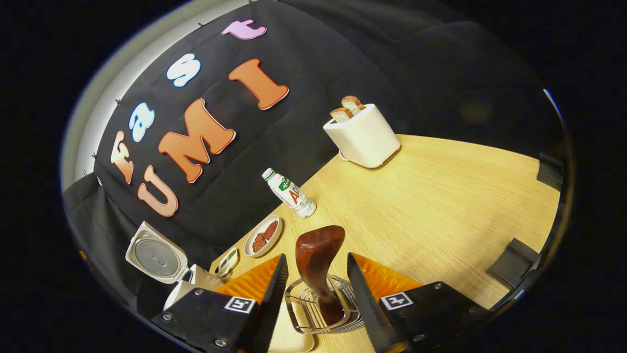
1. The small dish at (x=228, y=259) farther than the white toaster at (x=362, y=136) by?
The additional distance from the camera to the small dish at (x=228, y=259), beyond the white toaster at (x=362, y=136), is 0.227 m.
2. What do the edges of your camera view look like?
The picture is a curved, fisheye-style view with black corners.
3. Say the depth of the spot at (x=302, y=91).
The distance from the camera to the spot at (x=302, y=91) comes out to 0.649 m.
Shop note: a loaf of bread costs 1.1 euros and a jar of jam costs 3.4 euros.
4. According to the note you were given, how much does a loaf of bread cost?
1.1 euros
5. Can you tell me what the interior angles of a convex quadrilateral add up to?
They add up to 360 degrees.
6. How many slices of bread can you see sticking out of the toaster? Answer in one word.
Two
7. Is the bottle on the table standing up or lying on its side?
Standing upright
